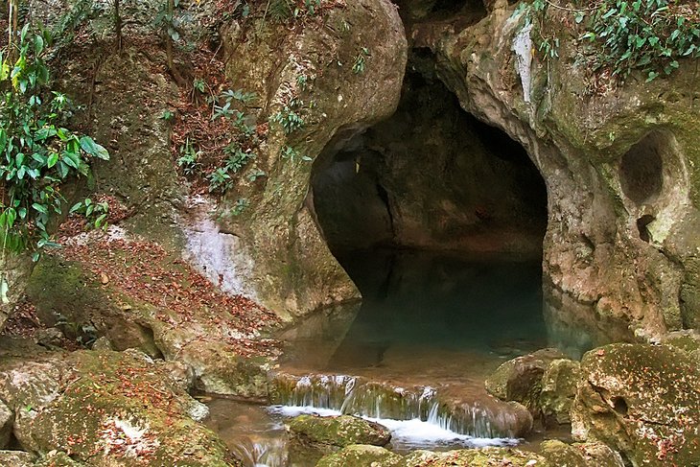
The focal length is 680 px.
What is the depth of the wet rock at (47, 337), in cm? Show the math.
Edges: (33, 338), (64, 337)
Actual span ~ 39.3 cm
Span in pixels = sqrt((64 - 33)**2 + (338 - 337)**2) = 31 px
Distance from the camera = focal length * actual span / span in pixels = 680 * 39.3 / 31 = 862.1 cm
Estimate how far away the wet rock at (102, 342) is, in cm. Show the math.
Edges: (91, 347), (113, 347)
Actual span ~ 29.2 cm
Span in pixels = 113 - 91 = 22 px
Distance from the camera = focal length * actual span / span in pixels = 680 * 29.2 / 22 = 902.5 cm
